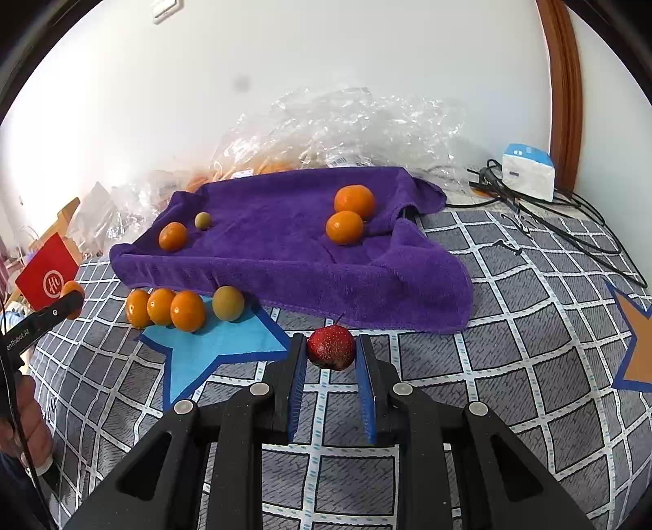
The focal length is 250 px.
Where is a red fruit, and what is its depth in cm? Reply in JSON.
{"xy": [331, 345], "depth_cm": 10.7}
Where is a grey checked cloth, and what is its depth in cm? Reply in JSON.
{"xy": [540, 350], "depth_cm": 11.4}
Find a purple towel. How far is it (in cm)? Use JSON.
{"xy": [265, 245], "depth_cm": 24.9}
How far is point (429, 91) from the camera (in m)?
0.333
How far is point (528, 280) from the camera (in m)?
0.151
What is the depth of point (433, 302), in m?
0.145
